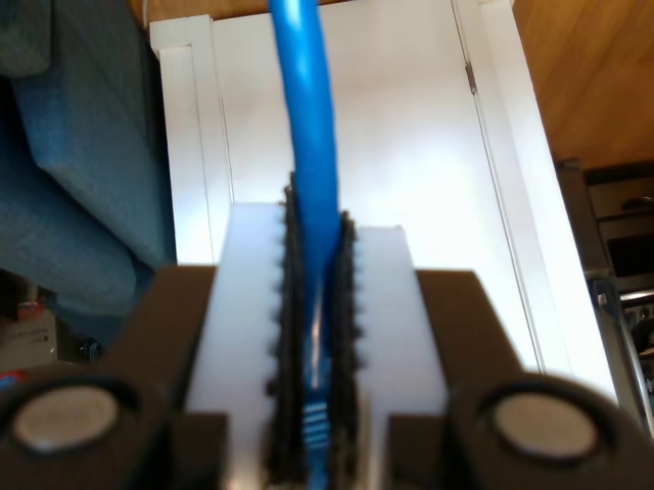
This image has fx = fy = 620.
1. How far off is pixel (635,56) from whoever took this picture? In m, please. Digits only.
2.30
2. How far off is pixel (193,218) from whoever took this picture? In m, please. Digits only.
1.65
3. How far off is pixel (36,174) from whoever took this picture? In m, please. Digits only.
1.06
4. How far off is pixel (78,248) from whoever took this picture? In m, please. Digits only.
1.20
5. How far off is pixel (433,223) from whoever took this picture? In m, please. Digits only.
1.64
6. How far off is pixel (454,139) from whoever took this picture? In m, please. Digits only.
1.71
